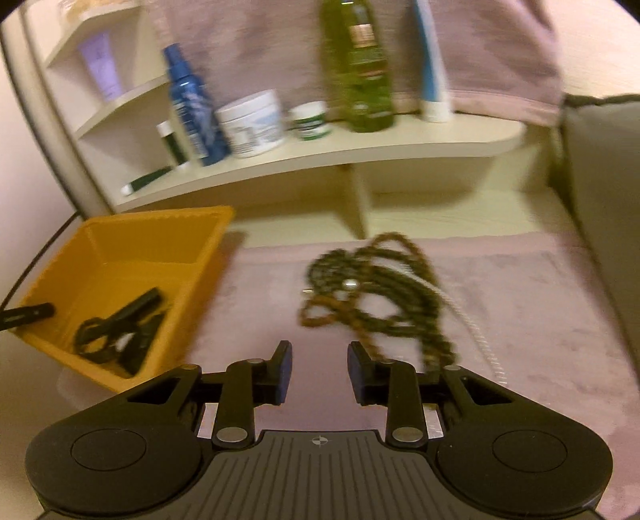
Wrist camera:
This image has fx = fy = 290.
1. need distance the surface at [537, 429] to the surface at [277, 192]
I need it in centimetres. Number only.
39.7
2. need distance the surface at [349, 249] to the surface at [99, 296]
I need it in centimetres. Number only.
33.2
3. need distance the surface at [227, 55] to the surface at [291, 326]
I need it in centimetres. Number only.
29.0
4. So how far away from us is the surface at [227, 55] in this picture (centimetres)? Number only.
25.1
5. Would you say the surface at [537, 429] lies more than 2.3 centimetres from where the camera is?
yep
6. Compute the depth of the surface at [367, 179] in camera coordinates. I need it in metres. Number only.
0.353
